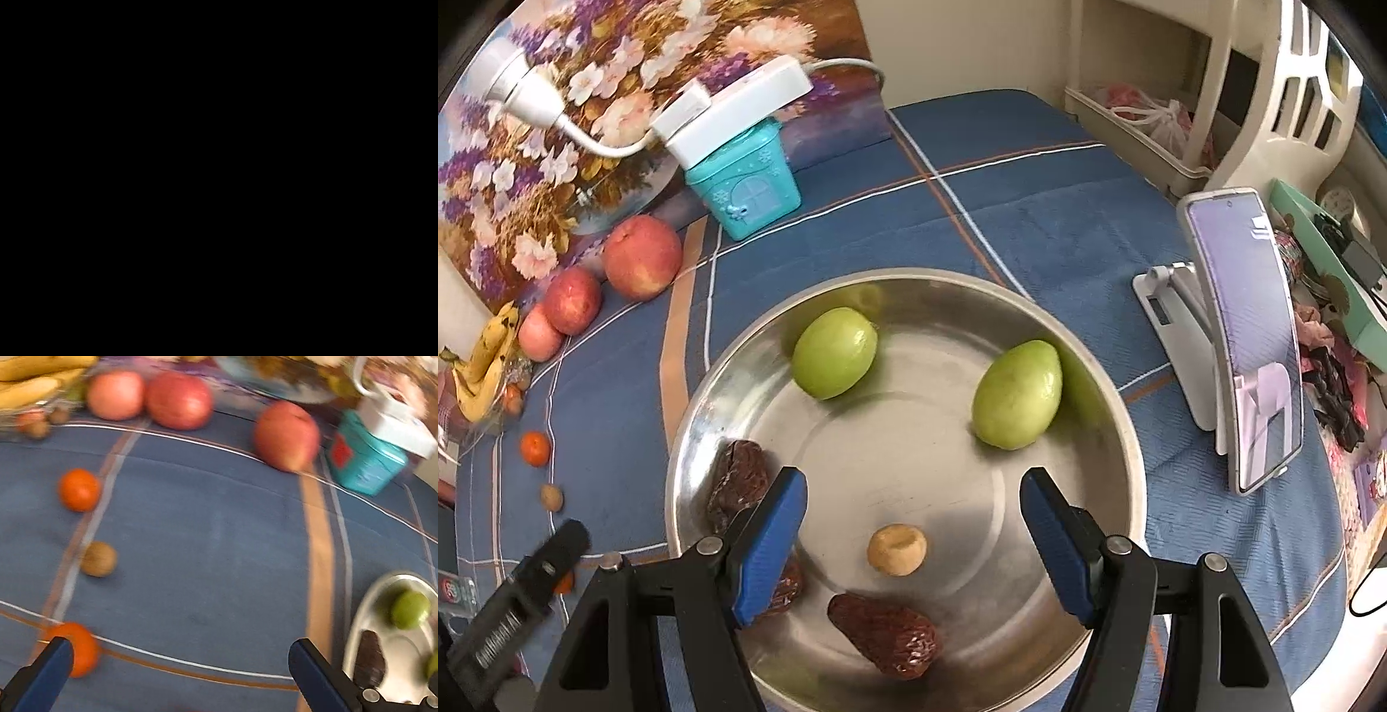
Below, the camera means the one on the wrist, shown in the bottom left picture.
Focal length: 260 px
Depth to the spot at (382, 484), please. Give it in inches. 11.8
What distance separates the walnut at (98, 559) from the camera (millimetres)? 166
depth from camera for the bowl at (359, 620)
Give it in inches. 6.9
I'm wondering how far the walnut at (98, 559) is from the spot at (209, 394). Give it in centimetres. 21.9
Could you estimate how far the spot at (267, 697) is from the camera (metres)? 0.159
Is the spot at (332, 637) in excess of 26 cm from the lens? no
